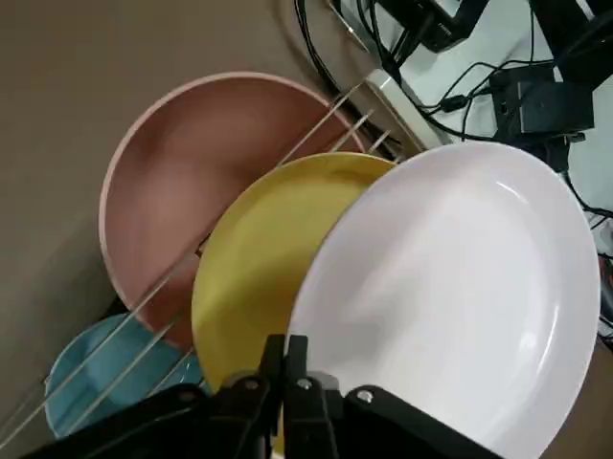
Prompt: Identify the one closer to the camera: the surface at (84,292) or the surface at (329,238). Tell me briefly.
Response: The surface at (329,238), it seems.

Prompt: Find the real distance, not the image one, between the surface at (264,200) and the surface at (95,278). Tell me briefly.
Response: 21.2 centimetres or so.

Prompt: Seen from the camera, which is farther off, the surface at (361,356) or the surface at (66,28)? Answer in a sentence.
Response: It would be the surface at (66,28).

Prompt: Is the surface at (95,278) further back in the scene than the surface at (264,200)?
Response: yes

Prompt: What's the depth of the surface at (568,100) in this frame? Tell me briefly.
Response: About 48.7 centimetres.

